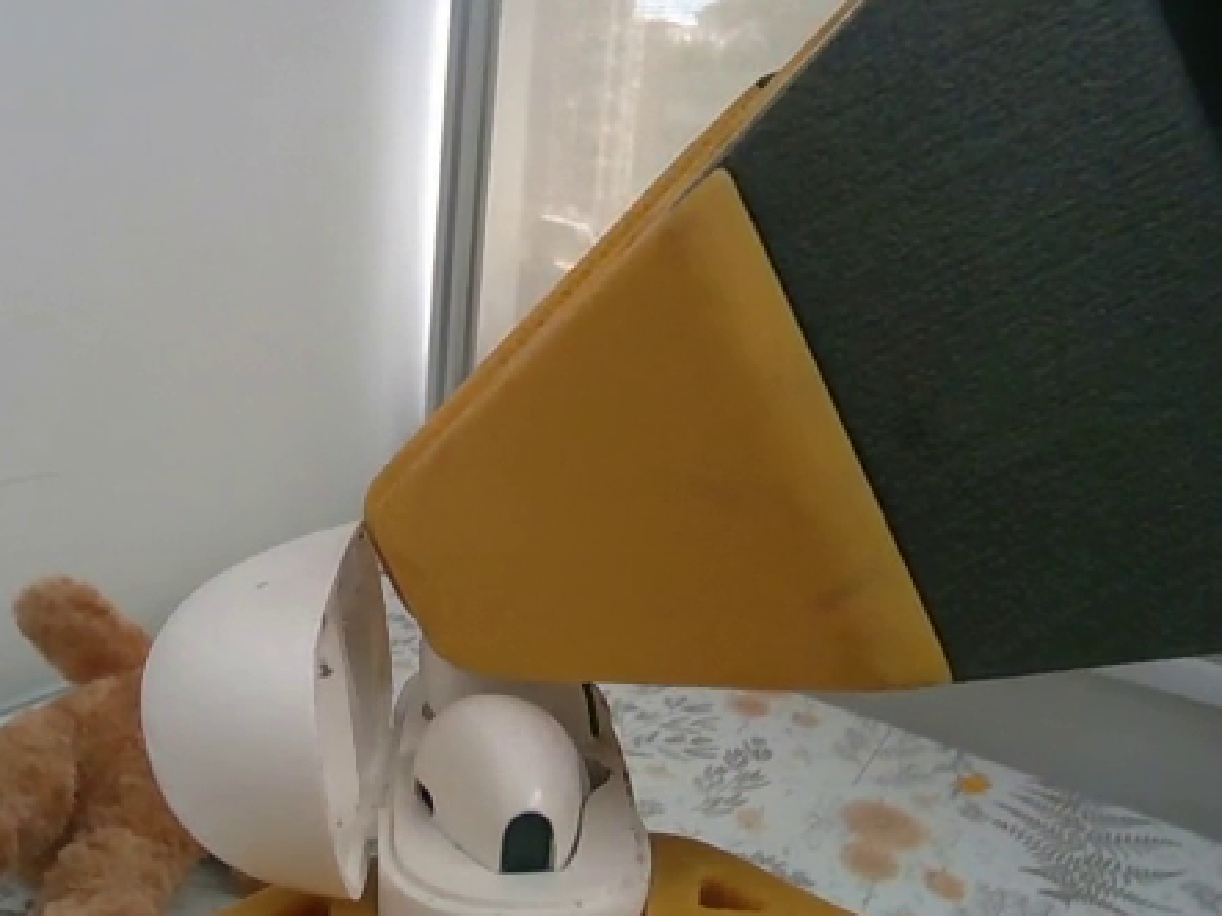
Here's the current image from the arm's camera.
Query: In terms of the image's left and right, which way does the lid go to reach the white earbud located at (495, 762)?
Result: Right.
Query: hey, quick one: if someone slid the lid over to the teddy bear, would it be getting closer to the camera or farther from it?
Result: Farther.
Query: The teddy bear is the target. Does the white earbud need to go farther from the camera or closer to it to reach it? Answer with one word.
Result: Farther.
